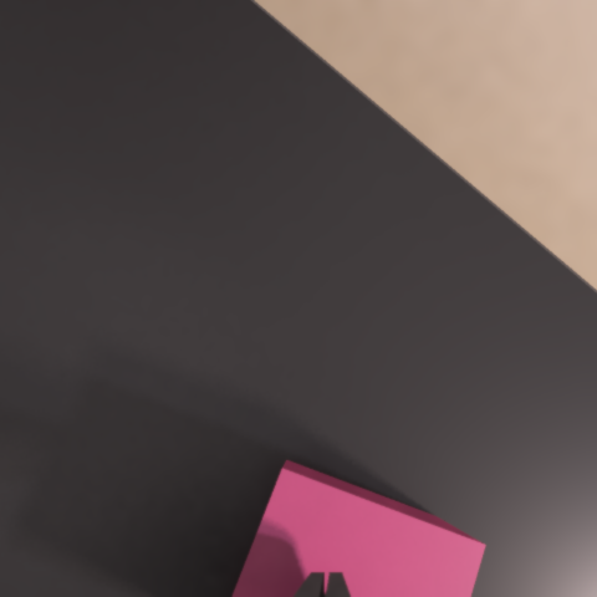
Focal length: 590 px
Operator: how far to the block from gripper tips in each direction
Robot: right by 0.5 cm, then up by 0.6 cm, then forward by 0.9 cm
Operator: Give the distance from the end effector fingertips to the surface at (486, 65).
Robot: 40.6 cm
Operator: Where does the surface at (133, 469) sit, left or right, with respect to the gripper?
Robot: left
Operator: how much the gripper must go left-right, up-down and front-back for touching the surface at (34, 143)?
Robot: left by 9.6 cm, then up by 9.7 cm, then forward by 7.8 cm
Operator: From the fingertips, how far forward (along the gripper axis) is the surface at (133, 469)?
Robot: 5.0 cm
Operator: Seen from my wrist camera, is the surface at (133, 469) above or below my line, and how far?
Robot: up by 0.4 cm
